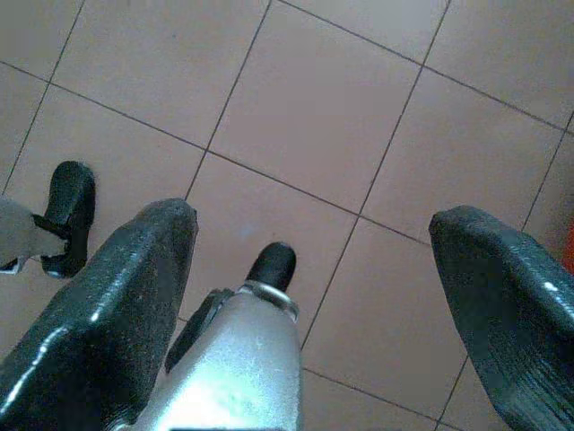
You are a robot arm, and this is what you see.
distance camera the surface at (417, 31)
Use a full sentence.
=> In this image, the depth of the surface at (417, 31) is roughly 25.6 in.
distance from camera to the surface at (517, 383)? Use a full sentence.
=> The image puts the surface at (517, 383) at a depth of 2.6 in.
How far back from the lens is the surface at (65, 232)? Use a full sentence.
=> Measured from the camera, the surface at (65, 232) is 23.6 in away.
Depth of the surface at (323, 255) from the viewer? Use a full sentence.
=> The image puts the surface at (323, 255) at a depth of 26.0 in.
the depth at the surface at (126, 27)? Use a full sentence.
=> The distance from the camera to the surface at (126, 27) comes out to 24.9 in.
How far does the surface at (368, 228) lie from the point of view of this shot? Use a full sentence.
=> Judging by eye, the surface at (368, 228) is 25.9 in from the camera.
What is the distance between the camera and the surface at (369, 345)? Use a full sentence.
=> Looking through the camera, the surface at (369, 345) is about 26.1 in away.
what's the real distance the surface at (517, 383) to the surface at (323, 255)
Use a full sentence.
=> The surface at (517, 383) and the surface at (323, 255) sit about 23.5 in from each other.
